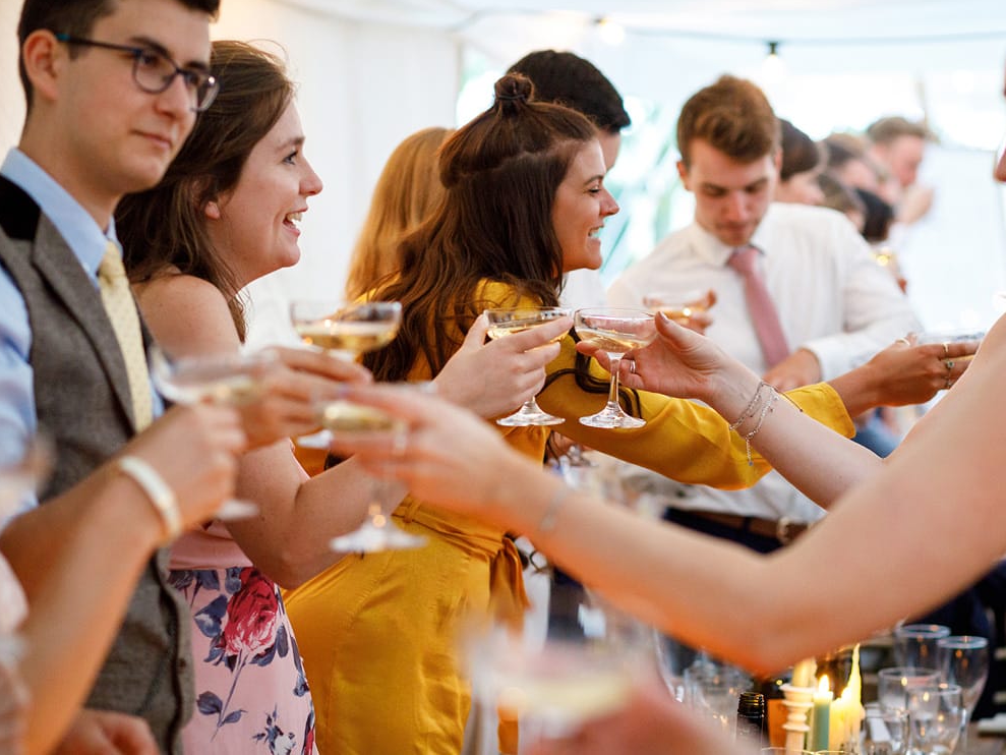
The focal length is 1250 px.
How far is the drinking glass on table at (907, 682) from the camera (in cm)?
253.1
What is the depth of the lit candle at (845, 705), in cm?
238.5
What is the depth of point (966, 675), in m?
2.824
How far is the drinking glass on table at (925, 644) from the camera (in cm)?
285.4
